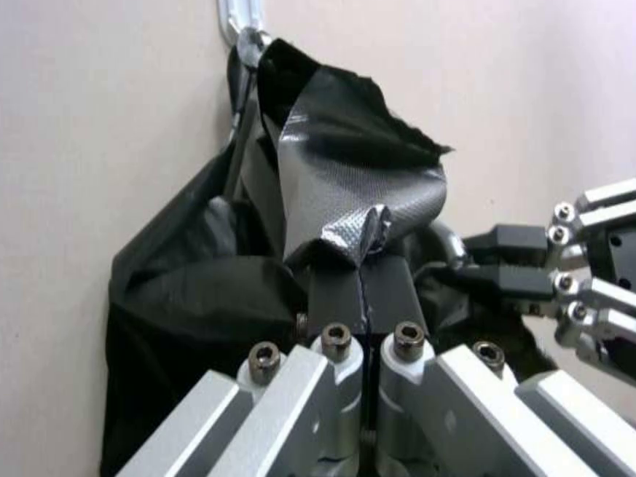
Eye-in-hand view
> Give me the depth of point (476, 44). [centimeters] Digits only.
50.7
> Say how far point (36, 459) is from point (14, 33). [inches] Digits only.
8.2
